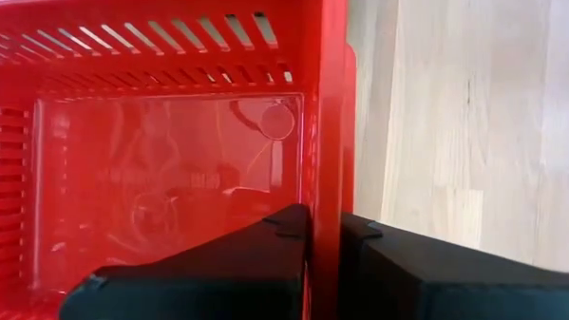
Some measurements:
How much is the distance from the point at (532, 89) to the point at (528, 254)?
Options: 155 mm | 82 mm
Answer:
155 mm
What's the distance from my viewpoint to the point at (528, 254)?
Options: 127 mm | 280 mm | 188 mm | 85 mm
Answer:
280 mm
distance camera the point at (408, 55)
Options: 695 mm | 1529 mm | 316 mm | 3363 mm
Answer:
316 mm
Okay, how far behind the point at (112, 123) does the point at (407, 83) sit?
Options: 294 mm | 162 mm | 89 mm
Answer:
89 mm
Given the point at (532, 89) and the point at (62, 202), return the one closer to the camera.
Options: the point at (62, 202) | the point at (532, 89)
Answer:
the point at (62, 202)
